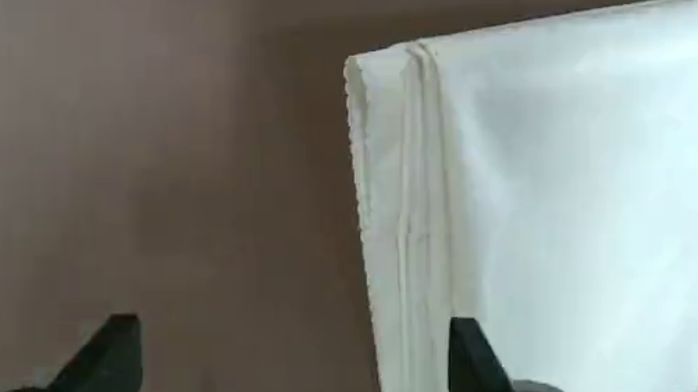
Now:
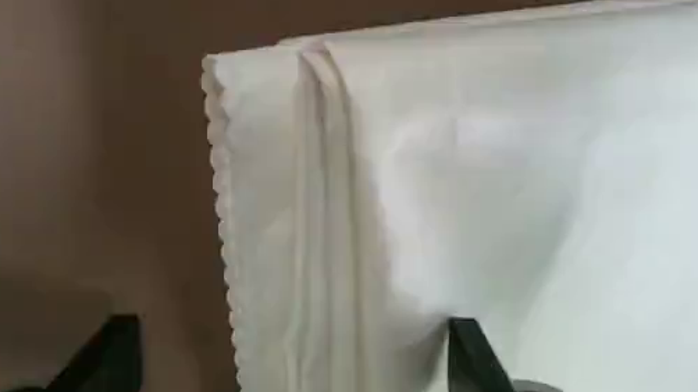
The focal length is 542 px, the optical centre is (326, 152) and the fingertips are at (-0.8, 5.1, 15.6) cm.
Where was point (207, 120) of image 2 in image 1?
[346, 95]
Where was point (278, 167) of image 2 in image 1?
[392, 121]
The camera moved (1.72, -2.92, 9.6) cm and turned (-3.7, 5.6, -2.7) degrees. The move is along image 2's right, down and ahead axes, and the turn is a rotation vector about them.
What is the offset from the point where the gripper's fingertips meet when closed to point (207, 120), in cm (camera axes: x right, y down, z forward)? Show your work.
Same point in image 1: (346, 95)
Lens distortion: small
With the camera's turn undone = (346, 95) rotated by (3.7, -5.6, 2.7) degrees = (296, 59)
Parallax in x = 296 − 207 = 89 px
Pixels from centre = 296 − 326 = -30 px
Depth = (focal length × move right − pixels from centre × move ahead) ÷ parallax = (542 × 1.72 − (-30) × 9.6) ÷ 89 = (932.24 − (-288)) ÷ 89 = 1220.24 ÷ 89 = 13.7 cm
Right of the camera = (x − centre x) × depth ÷ focal length = (207 − 326) × 13.7 ÷ 542 = -3.0 cm
Down from the camera = (y − centre y) × depth ÷ focal length = (120 − 152) × 13.7 ÷ 542 = -0.8 cm
Offset = (right, down, depth) − fingertips = (-3.0, -0.8, 13.7) − (-0.8, 5.1, 15.6) = (-2.2, -5.9, -1.9) cm
Between the fingers? no
